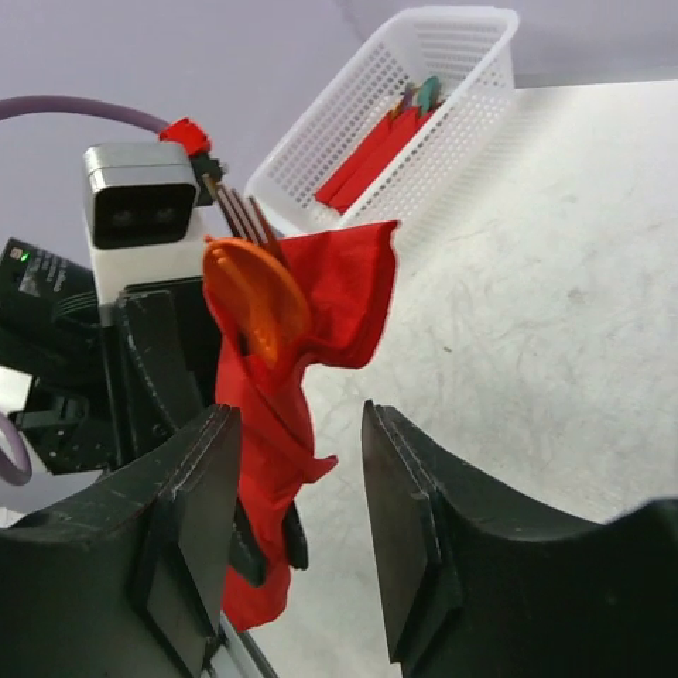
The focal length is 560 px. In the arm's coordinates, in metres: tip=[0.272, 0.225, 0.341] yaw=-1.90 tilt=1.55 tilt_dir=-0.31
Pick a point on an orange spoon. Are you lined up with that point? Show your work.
Orange spoon: at (250, 283)
Going straight down, the gripper lands at: (630, 623)
Error right in the picture ≈ -0.001 m
Error up in the picture ≈ 0.034 m
Picture right, in the arm's axes = (cos(yaw), sin(yaw)) = (cos(-1.90), sin(-1.90)) = (-0.323, -0.946)
Picture up, in the arm's axes = (-sin(yaw), cos(yaw)) = (0.946, -0.323)
Move = error right · picture right + error up · picture up = -0.001 · (-0.323, -0.946) + 0.034 · (0.946, -0.323) = (0.032, -0.010) m
Target = tip + move = (0.272, 0.225) + (0.032, -0.010) = (0.304, 0.215) m
Length of the move = √(0.032² + (-0.010)²) = 0.034 m
Lined up (within 0.02 m)? 0.034 ≥ 0.02, so no
